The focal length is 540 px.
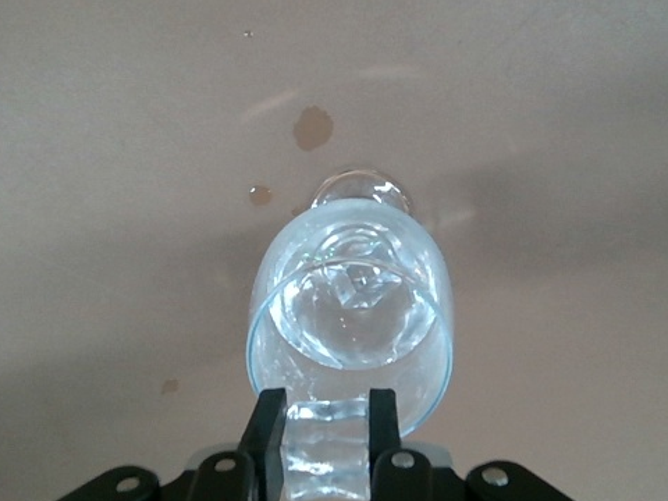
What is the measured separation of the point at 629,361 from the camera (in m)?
0.365

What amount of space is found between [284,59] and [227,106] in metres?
0.047

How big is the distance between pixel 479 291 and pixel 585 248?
0.246 ft

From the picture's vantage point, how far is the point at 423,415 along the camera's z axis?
7.75 inches

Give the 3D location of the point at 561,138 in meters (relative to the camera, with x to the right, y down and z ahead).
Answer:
(0.144, -0.071, 0.329)

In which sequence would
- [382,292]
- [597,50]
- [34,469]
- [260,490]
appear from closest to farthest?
[260,490], [382,292], [597,50], [34,469]

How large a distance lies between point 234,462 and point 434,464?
0.045m

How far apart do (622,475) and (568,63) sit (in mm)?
296

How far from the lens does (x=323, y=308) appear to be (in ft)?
0.727

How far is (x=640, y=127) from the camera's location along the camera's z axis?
32.4 cm

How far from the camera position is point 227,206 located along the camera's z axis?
35.5 cm

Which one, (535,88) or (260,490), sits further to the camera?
(535,88)

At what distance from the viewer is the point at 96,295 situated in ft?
1.237

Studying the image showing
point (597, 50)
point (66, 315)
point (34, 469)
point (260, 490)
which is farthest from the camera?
point (34, 469)

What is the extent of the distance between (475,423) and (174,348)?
0.716 feet

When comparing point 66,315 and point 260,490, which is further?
point 66,315

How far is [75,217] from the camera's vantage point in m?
0.363

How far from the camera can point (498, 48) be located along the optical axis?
0.318 m

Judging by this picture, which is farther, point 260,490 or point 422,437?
point 422,437

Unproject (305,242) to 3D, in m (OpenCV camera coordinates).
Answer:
(-0.012, -0.003, 0.232)

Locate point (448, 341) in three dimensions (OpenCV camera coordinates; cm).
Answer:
(4.4, 3.5, 20.7)

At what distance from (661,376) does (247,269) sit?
0.296 m

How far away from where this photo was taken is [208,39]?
328 mm
